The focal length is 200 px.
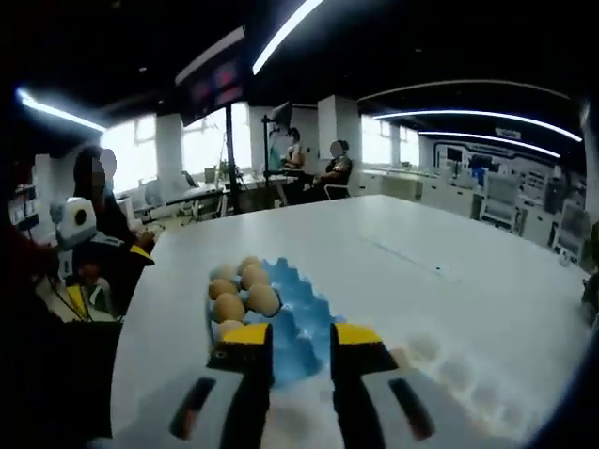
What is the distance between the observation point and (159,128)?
3375 millimetres

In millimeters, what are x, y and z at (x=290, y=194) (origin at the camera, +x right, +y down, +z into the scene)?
(-122, -392, 2553)

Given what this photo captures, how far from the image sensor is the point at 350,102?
13.085 feet

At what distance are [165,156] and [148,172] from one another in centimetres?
57.8

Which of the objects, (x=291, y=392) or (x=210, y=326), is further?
(x=210, y=326)

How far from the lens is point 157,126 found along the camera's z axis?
333.4 centimetres

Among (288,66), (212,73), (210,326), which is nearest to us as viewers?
(210,326)

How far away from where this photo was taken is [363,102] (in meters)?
4.399

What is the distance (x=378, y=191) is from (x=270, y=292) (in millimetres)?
3247

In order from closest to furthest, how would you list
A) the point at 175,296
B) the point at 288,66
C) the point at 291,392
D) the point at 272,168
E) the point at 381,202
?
the point at 291,392
the point at 175,296
the point at 381,202
the point at 272,168
the point at 288,66

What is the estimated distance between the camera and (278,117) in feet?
5.915

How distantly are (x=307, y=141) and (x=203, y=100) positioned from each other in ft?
14.695

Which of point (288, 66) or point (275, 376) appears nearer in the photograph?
point (275, 376)

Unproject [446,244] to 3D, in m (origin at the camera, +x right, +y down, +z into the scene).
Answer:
(0.417, 0.052, 0.447)

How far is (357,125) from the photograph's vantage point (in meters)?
4.271

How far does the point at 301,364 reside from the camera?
159 mm

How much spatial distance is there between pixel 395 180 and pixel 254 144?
3.309 m

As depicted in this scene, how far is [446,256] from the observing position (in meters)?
0.386

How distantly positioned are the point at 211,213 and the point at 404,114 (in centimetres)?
564.7

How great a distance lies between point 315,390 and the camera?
0.124m

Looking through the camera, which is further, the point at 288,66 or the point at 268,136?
the point at 288,66

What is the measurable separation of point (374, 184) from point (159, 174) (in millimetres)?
4609

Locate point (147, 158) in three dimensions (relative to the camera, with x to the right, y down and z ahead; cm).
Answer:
(-355.3, -157.6, 341.1)
